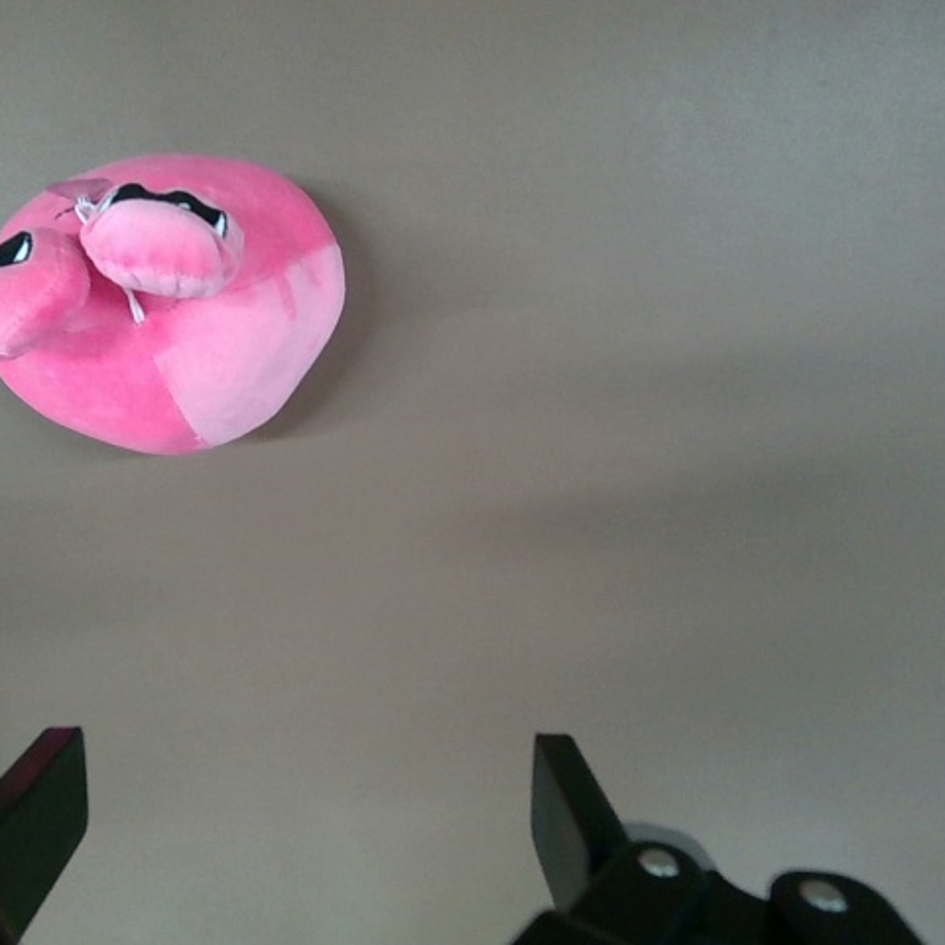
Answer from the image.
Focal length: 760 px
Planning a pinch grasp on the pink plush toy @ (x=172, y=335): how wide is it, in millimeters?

Just about 148 mm.

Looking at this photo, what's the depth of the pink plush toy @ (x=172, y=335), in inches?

12.7 in.

